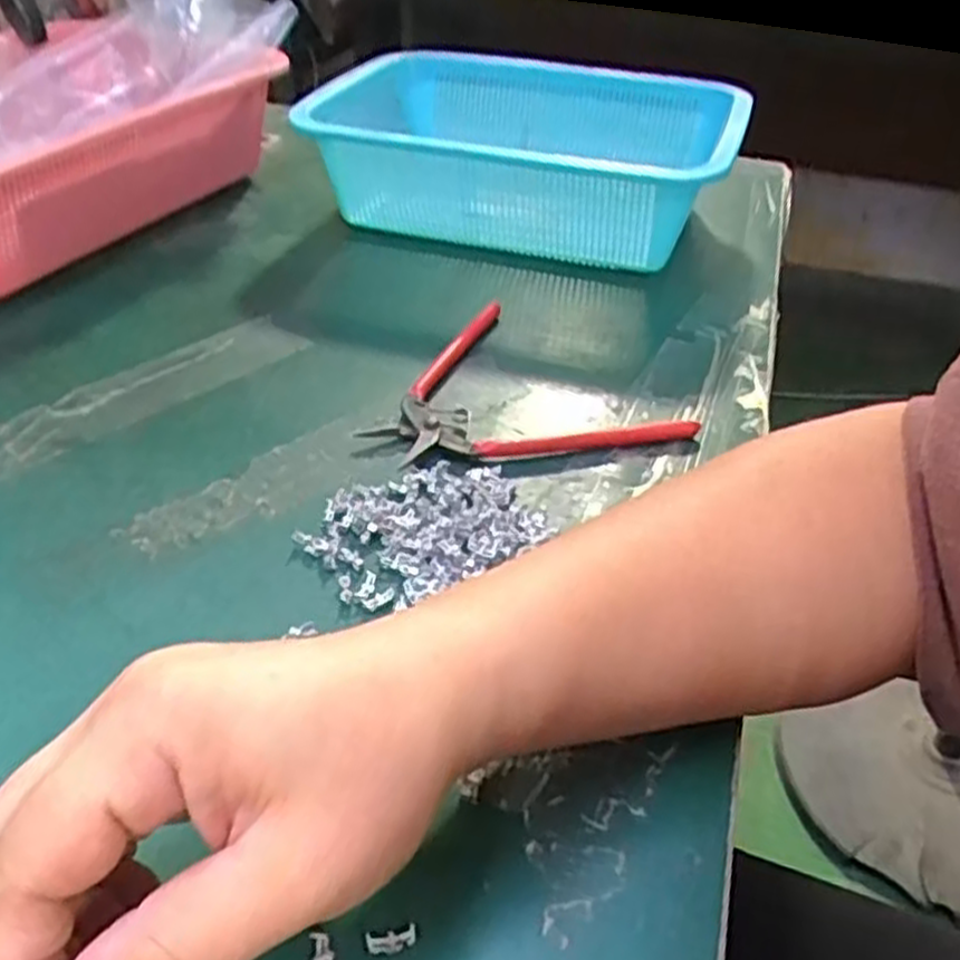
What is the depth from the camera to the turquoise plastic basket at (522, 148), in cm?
58.6
